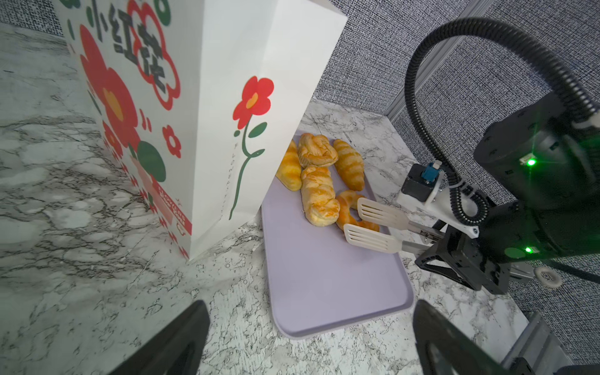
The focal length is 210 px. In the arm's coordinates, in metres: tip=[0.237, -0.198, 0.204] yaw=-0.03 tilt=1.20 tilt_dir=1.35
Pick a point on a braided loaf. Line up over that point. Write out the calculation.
Braided loaf: at (320, 198)
Going straight down, the gripper lands at: (228, 352)
Error right in the image ≈ 0.098 m
Error up in the image ≈ 0.200 m
Image right, in the arm's axes = (cos(yaw), sin(yaw)) = (cos(-0.03), sin(-0.03)) = (1.000, -0.030)
Image up, in the arm's axes = (-sin(yaw), cos(yaw)) = (0.030, 1.000)
Move = error right · image right + error up · image up = 0.098 · (1.000, -0.030) + 0.200 · (0.030, 1.000) = (0.104, 0.197) m
Goal = tip + move = (0.237, -0.198) + (0.104, 0.197) = (0.341, -0.001) m
Length of the move = √(0.104² + 0.197²) = 0.223 m
Lined up before moving (within 0.02 m)? 0.223 ≥ 0.02, so no
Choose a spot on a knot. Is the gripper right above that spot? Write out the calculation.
Knot: at (316, 152)
Going straight down, the gripper lands at: (228, 352)
Error right in the image ≈ 0.093 m
Error up in the image ≈ 0.307 m
Image right, in the arm's axes = (cos(yaw), sin(yaw)) = (cos(-0.03), sin(-0.03)) = (1.000, -0.030)
Image up, in the arm's axes = (-sin(yaw), cos(yaw)) = (0.030, 1.000)
Move = error right · image right + error up · image up = 0.093 · (1.000, -0.030) + 0.307 · (0.030, 1.000) = (0.102, 0.304) m
Goal = tip + move = (0.237, -0.198) + (0.102, 0.304) = (0.339, 0.106) m
Length of the move = √(0.102² + 0.304²) = 0.321 m
Lined up (within 0.02 m)? 0.321 ≥ 0.02, so no
